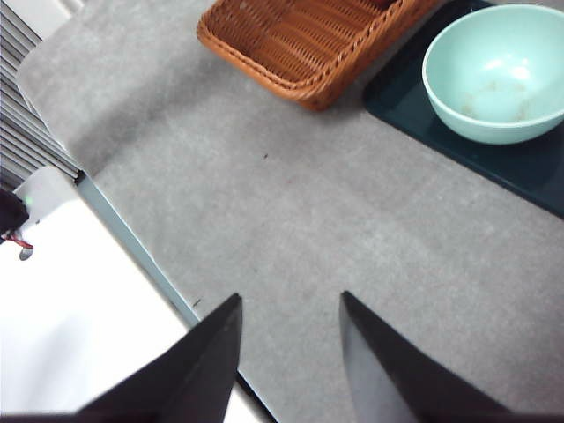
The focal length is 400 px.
1. does the tool need to go right to center on the teal-green bowl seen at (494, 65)
Yes
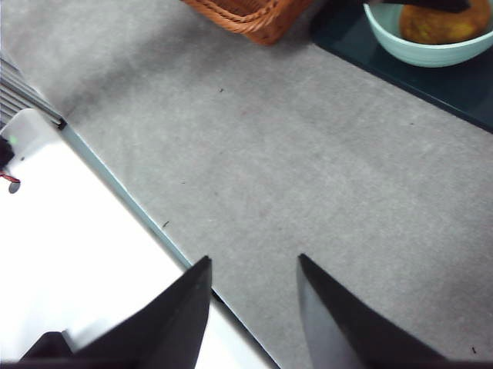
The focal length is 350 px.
2. does the tool need to go right to center on the dark teal tray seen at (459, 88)
Yes
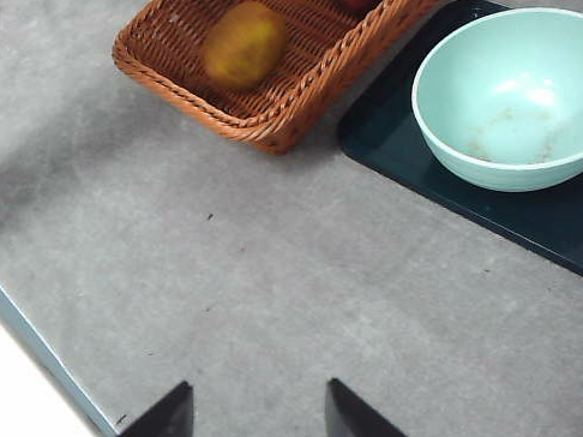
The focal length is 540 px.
3. does the tool need to go right to center on the dark teal tray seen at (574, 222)
Yes
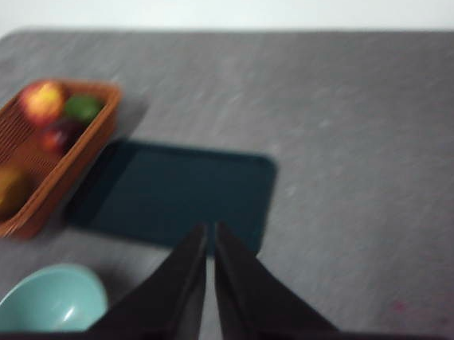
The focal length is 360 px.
4. does the tool need to go right to center on the teal-green bowl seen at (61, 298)
No
